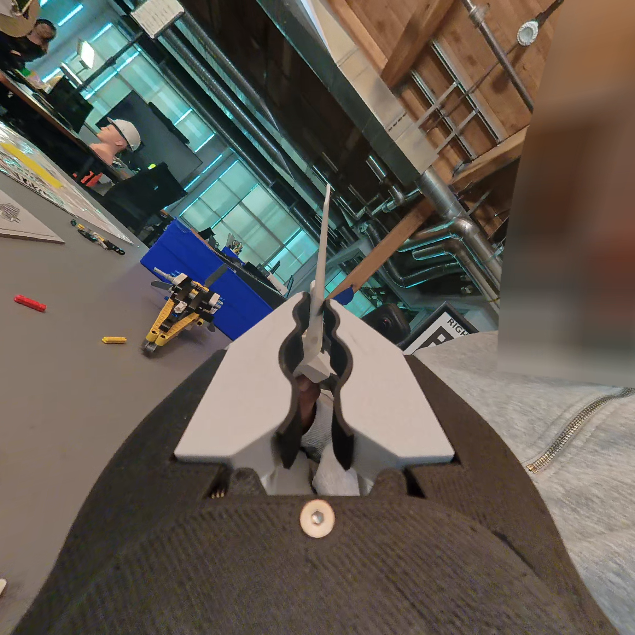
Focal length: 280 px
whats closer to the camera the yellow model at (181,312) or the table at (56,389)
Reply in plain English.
Of the yellow model at (181,312) and the table at (56,389), the shallower in depth is the table.
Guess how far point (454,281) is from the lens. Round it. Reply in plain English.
The estimated depth of point (454,281) from the camera is 3.88 meters.
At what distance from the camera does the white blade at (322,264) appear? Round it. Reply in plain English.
Looking through the camera, the white blade at (322,264) is about 0.14 meters away.
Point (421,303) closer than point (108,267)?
No.
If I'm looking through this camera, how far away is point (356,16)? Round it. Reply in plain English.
The z-distance from the camera to point (356,16) is 2.92 meters.
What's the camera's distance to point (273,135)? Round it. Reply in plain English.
Seen from the camera, point (273,135) lies at a depth of 4.87 meters.
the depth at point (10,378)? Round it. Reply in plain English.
In camera coordinates, point (10,378) has a depth of 0.13 meters.
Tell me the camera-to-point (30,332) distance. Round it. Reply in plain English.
Point (30,332) has a depth from the camera of 0.17 meters.
